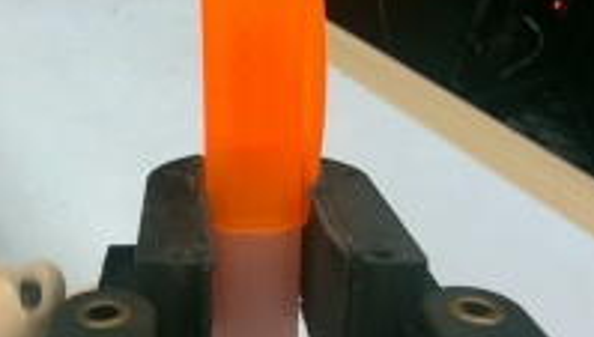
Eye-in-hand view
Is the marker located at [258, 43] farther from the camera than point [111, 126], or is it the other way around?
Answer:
Point [111, 126], I'd say.
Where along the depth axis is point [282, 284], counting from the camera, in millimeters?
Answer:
Looks like 92 millimeters.
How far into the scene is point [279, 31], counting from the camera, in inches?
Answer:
Around 3.4 inches.
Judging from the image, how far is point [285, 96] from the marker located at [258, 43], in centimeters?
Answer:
0.8 centimeters or so.
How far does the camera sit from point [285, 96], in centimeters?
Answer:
I'd say 8.9 centimeters.
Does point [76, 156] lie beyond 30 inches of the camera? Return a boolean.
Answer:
False
